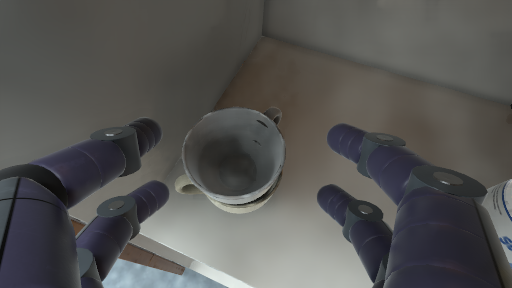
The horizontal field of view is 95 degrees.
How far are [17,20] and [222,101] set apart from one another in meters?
0.262

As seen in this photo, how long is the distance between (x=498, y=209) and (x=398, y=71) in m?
0.305

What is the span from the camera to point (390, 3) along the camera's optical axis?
0.340m

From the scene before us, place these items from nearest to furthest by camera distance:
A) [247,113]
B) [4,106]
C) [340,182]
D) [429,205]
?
[429,205], [4,106], [247,113], [340,182]

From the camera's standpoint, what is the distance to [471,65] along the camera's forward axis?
1.193 feet

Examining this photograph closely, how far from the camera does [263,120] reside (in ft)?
0.713

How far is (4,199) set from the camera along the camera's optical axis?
60mm

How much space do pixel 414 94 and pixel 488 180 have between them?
0.160 meters

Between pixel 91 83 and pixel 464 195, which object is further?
pixel 91 83

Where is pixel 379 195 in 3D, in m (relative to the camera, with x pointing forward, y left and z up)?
(0.291, -0.154, -0.064)

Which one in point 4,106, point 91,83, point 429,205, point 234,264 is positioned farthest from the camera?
point 234,264

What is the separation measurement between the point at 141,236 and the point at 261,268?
151mm

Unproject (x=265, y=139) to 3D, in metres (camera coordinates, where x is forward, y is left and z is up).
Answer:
(0.235, -0.010, 0.005)

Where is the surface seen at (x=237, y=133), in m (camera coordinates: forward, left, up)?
(0.246, 0.020, 0.011)

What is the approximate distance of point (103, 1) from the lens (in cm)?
14.0

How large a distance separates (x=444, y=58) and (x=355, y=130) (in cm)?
36.4

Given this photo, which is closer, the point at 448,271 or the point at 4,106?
the point at 448,271

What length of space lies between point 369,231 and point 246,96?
28.7 cm

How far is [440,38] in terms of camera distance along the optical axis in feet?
1.151

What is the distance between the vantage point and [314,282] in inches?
9.33

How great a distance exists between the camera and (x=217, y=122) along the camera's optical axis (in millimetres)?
226

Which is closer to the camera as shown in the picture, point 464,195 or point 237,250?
point 464,195

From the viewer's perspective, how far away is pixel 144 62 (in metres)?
0.189
